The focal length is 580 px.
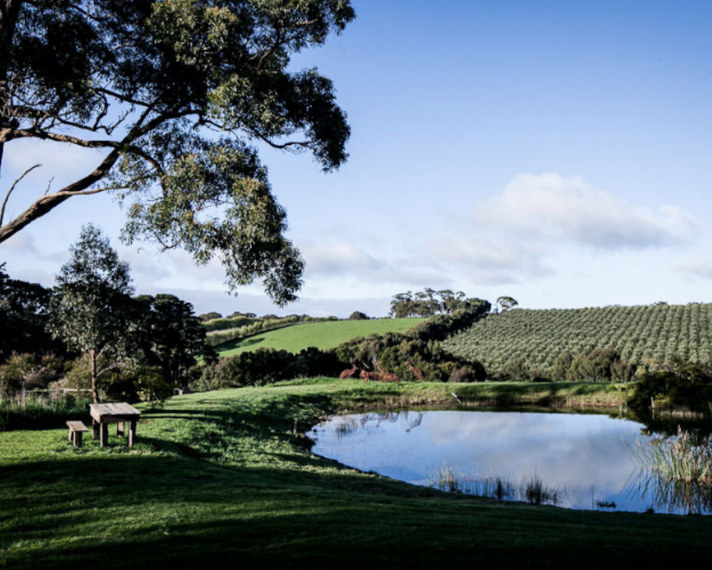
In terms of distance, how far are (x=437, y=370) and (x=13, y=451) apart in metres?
35.7

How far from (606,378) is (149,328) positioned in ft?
116

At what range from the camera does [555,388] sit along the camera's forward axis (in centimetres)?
3434

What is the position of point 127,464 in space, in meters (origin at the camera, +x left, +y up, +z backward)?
(4.84, -3.80, -12.27)

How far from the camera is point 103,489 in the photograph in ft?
32.8

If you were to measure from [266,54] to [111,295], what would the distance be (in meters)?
11.0

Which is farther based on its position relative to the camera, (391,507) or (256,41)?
(256,41)

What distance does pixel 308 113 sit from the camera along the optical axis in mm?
14234

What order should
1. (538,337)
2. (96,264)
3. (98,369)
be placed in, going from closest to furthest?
(96,264) → (98,369) → (538,337)

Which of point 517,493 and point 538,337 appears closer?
point 517,493

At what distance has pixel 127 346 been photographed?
67.7ft

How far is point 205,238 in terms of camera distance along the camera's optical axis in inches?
476

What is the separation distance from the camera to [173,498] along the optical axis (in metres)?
9.53

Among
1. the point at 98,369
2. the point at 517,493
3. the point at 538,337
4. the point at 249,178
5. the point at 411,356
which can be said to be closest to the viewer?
the point at 249,178

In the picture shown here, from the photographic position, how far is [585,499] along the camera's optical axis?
14680 millimetres

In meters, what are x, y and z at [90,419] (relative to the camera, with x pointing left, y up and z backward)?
(8.83, -4.46, -19.20)

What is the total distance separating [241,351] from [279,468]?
55.0 meters

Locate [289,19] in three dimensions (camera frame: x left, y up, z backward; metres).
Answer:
(1.57, 6.20, -13.52)

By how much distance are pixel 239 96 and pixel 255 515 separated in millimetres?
8793

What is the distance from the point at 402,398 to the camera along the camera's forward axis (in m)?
36.1

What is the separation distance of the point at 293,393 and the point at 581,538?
88.8 feet

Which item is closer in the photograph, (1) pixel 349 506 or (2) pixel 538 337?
(1) pixel 349 506

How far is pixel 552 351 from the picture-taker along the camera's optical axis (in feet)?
208
